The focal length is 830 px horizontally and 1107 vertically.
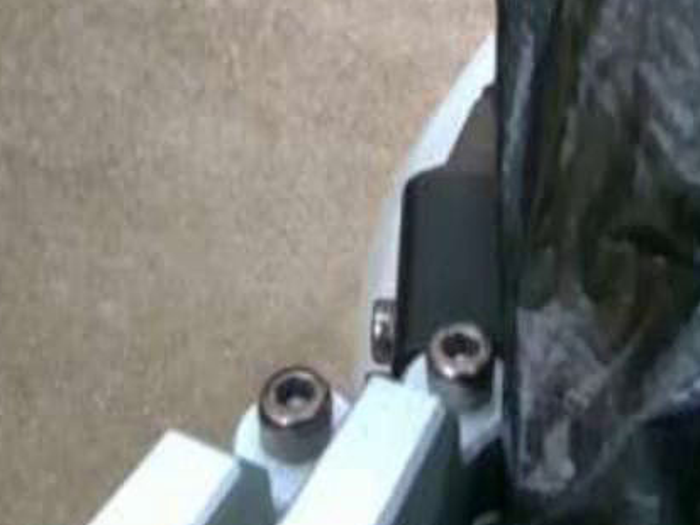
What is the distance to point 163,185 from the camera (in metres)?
0.496

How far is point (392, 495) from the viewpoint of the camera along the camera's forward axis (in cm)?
7.9

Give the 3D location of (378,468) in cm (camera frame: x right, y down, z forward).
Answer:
(0.3, 1.5, 8.2)

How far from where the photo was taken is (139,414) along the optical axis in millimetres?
460

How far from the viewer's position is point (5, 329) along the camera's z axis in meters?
0.453

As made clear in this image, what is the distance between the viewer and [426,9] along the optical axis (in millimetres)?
582

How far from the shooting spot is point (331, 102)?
54.1 cm

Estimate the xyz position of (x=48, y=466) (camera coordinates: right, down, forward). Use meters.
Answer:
(-0.149, 0.075, 0.442)

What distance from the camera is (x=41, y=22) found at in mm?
501

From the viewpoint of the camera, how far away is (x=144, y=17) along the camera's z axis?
52.0 cm

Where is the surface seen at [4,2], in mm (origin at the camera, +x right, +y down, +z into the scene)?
(-199, -115, 498)

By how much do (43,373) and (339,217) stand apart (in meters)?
0.177

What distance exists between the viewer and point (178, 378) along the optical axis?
0.470 m
